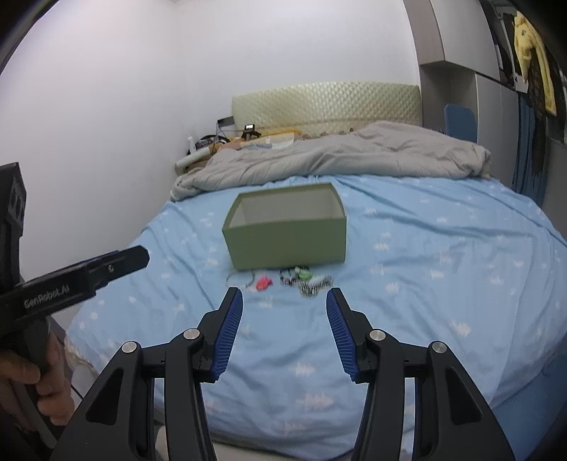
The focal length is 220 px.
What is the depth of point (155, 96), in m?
1.195
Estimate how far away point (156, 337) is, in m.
0.319
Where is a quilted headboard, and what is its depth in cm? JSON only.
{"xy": [329, 107], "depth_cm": 159.3}
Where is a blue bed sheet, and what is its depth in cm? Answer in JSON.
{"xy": [459, 263], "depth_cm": 34.9}
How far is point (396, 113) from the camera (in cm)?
149.2
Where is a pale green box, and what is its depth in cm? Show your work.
Location: (292, 226)
Edges: (223, 234), (346, 220)
Apparent size = √((346 − 223)² + (234 − 220)²) = 124 px
Physical size ≈ 23.1 cm
Depth = focal length × physical size / apparent size = 220 × 23.1 / 124 = 41.0 cm
